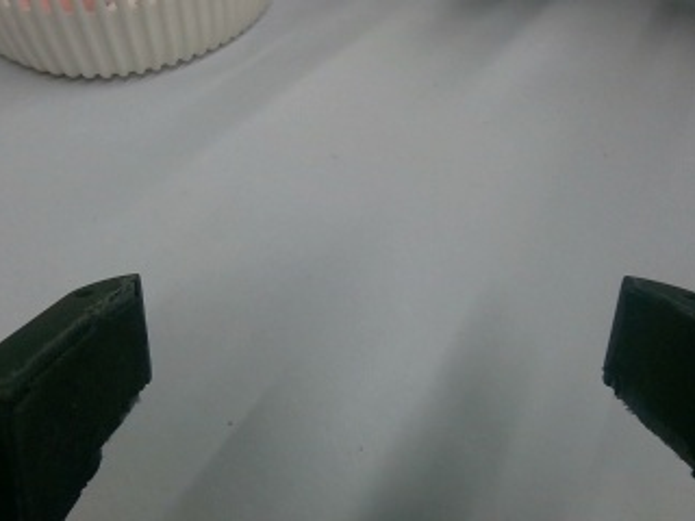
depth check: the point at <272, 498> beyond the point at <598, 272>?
No

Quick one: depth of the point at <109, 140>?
Along the camera's viewing axis, the point at <109, 140> is 18.4 cm out.

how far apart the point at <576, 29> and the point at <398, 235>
The real-world distance between the point at <576, 29> and the point at <398, 235> is approximately 20.0 cm.

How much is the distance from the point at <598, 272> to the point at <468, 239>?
Measured in 3D, the distance from the point at <598, 272> to the point at <468, 239> is 4.7 cm.

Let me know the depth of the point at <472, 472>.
Along the camera's viewing axis, the point at <472, 472> is 12.4 cm out.

